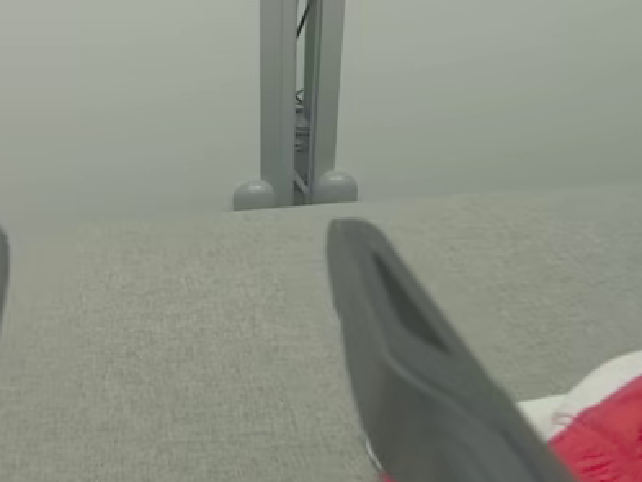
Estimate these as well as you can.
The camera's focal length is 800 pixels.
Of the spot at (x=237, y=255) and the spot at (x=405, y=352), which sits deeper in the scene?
spot at (x=237, y=255)
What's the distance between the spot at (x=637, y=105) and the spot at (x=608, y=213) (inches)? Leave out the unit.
14.5
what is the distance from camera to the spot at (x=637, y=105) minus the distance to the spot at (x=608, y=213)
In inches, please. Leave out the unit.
12.7
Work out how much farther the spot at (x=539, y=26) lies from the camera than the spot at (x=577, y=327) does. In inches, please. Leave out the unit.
14.6
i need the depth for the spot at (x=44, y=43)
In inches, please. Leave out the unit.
25.0
